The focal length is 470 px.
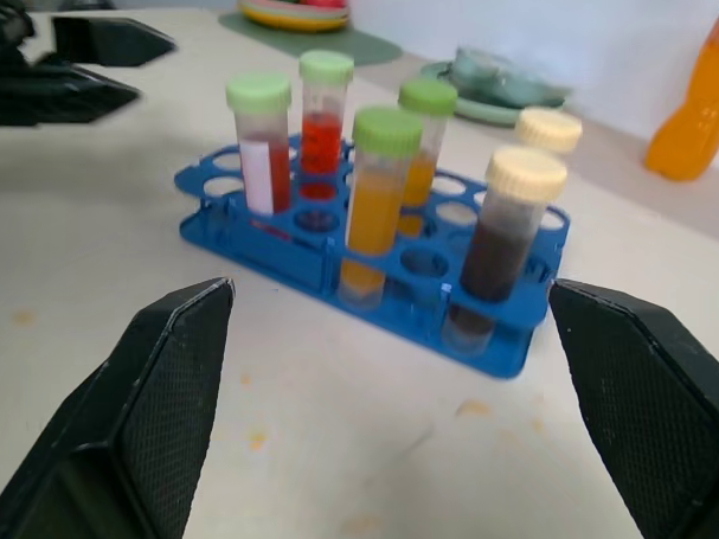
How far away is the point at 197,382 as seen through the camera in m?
0.078

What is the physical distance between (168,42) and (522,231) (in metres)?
0.242

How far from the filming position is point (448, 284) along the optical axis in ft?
0.802

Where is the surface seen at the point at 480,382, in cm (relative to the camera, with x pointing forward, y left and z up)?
(26.4, -6.8, -6.3)

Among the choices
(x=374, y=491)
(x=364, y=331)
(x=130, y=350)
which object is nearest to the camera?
(x=130, y=350)

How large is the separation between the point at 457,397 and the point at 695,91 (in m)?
0.442

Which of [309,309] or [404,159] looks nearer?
[404,159]

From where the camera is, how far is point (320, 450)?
219 millimetres

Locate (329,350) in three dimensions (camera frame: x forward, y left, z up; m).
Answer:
(0.269, 0.017, -0.046)

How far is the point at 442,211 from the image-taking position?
31.4 centimetres

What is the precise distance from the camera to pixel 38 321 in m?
0.253

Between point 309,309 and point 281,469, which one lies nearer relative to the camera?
point 281,469

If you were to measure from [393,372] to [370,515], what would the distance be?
8.0cm

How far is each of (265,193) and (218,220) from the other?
0.075 m

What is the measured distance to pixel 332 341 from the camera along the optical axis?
10.79 inches

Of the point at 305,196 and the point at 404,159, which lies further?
the point at 305,196

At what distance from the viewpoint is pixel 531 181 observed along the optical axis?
7.76 inches

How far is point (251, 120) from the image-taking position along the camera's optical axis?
243 millimetres

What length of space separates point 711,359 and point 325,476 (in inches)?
6.98

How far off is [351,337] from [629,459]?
0.211 meters

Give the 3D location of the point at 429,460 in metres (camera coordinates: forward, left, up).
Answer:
(0.222, -0.033, -0.091)

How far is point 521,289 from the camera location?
247mm

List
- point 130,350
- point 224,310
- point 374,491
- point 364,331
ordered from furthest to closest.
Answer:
1. point 364,331
2. point 374,491
3. point 224,310
4. point 130,350
